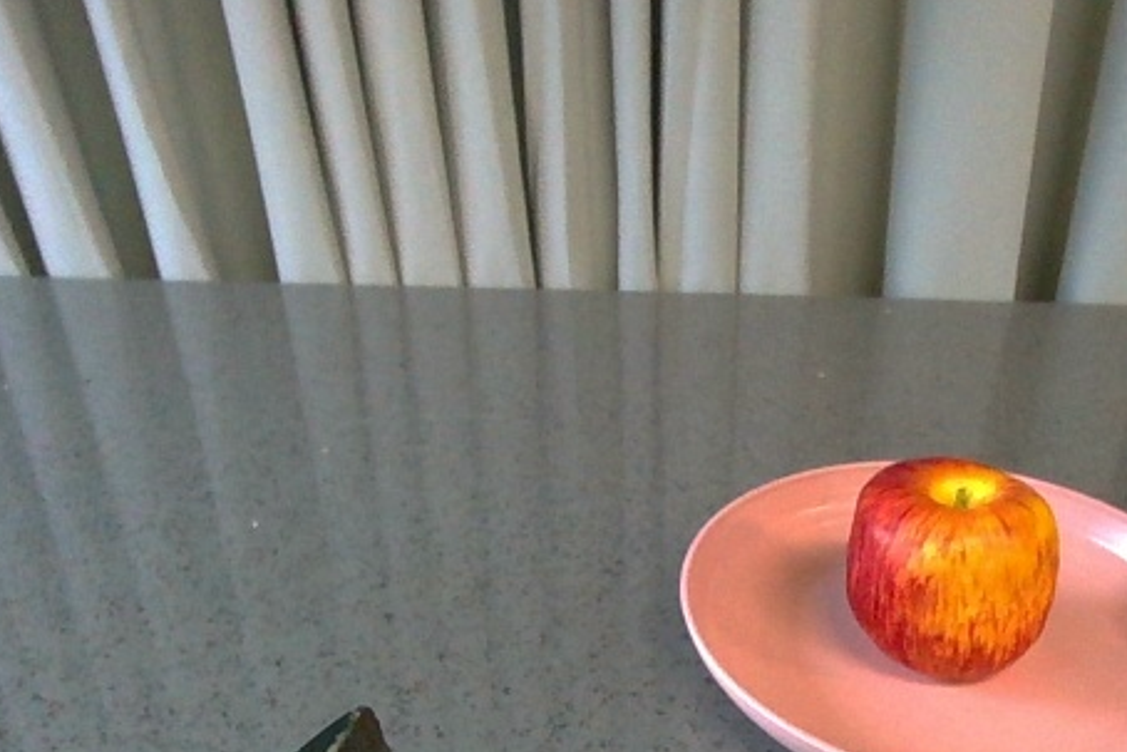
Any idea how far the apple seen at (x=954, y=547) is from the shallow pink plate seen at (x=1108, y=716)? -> About 8.2cm
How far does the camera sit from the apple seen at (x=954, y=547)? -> About 30.6cm
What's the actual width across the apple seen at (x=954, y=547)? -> About 6.6cm
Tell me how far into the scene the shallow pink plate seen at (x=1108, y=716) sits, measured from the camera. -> About 32.5cm
